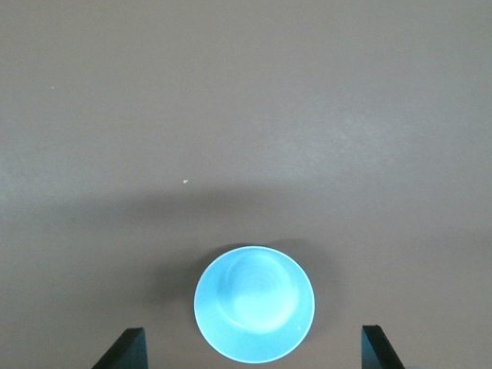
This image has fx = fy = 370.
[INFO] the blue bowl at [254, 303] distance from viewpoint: 39.8 cm
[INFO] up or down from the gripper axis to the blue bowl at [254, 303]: Down
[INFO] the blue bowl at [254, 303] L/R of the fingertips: Left
